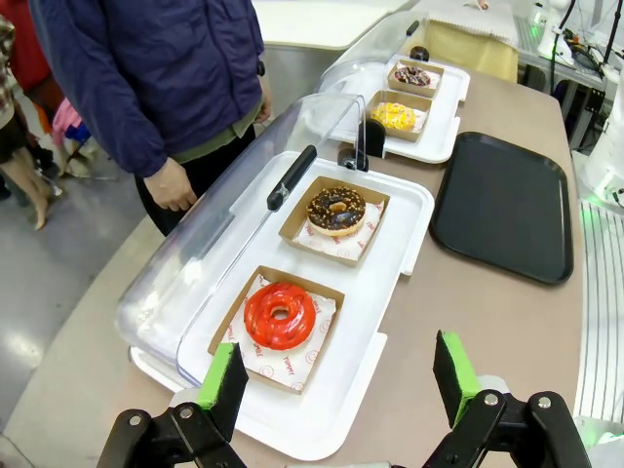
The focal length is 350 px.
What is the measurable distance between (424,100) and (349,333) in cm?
58.6

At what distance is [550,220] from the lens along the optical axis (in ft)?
1.811

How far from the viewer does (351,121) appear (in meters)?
0.727

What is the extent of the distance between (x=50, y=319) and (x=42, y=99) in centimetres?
140.5

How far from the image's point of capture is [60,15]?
37.4 centimetres

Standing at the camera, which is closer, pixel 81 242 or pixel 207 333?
pixel 207 333

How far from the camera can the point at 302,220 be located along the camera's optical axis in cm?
55.8

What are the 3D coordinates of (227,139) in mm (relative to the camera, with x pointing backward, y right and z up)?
(-783, -195, 230)

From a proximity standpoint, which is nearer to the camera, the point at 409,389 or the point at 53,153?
the point at 409,389

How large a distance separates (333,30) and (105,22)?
914 mm

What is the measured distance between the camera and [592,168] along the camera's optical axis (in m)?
0.731

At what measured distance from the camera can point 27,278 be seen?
1.701 meters

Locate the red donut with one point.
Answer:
(280, 315)

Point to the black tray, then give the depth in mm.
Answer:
[505, 206], 577 mm

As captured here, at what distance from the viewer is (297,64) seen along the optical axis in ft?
3.925

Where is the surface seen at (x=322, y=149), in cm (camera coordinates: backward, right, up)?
(-67.5, 2.0, 17.5)

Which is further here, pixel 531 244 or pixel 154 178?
pixel 154 178

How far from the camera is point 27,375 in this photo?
1318 millimetres

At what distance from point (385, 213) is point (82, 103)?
0.556 m
